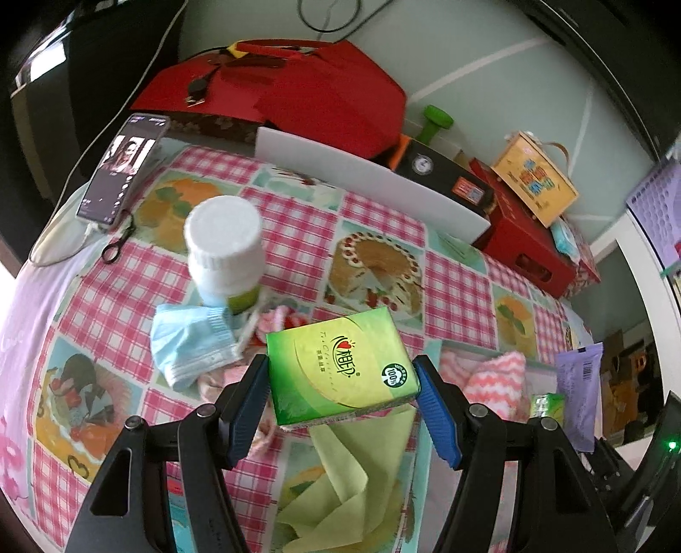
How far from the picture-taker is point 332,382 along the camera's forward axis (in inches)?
3.95

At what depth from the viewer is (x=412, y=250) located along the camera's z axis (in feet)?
1.07

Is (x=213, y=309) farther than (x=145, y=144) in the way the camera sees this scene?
No

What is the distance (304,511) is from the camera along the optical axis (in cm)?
15.6

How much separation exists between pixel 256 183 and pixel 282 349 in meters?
0.26

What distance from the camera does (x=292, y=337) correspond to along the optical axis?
11.3 cm

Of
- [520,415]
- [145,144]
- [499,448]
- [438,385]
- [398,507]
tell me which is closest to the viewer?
[499,448]

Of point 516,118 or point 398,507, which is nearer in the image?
point 398,507

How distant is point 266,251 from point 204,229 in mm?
124

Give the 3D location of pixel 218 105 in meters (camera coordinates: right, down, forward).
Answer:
(-0.200, -0.313, 0.318)

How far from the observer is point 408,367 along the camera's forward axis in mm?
101

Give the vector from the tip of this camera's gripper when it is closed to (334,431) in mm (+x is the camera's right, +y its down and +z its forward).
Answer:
(-4, 82, 68)

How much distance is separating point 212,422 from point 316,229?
0.25m

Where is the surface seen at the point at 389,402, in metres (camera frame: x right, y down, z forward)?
(0.020, 0.043, 0.096)

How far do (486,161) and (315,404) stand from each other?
731 millimetres

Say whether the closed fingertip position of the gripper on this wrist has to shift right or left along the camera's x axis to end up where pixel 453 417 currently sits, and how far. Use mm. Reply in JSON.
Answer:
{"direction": "right", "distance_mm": 35}

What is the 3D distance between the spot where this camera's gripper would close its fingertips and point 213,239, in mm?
99

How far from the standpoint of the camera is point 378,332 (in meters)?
0.11

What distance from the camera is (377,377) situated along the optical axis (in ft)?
0.33

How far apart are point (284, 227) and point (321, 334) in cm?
19.8

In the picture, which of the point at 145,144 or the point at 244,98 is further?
the point at 244,98

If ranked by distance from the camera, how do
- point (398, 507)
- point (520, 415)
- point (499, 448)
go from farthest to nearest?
point (520, 415) → point (398, 507) → point (499, 448)

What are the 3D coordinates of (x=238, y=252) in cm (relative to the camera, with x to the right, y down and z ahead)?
(-5.8, -2.3, 14.1)

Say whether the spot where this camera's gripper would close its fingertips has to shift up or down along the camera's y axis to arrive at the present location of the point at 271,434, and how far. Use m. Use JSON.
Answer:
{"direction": "down", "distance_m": 0.069}

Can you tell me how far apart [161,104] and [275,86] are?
9.30 inches

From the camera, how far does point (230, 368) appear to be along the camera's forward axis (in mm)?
185

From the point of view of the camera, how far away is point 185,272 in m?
0.22
